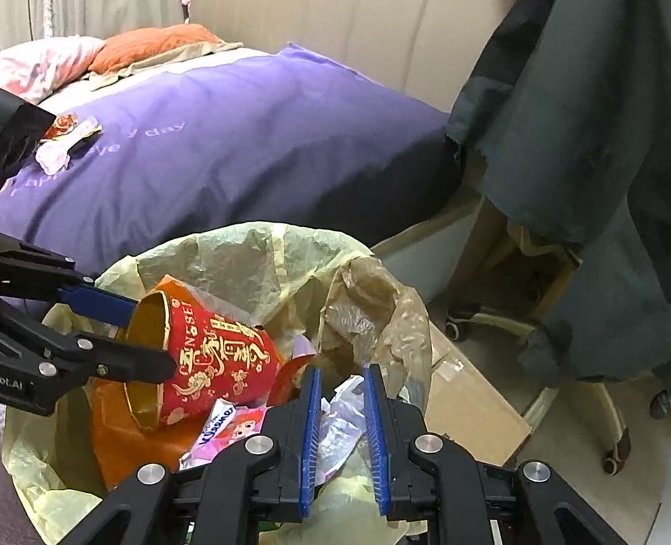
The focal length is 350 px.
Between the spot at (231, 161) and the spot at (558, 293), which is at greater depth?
spot at (558, 293)
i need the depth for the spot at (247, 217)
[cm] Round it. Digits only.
32
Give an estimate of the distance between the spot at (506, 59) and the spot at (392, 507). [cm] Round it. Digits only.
52
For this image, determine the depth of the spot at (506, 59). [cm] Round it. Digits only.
38
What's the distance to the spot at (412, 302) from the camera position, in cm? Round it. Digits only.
16
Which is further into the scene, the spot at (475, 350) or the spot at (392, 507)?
spot at (475, 350)
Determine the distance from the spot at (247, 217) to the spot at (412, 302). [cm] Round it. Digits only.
21
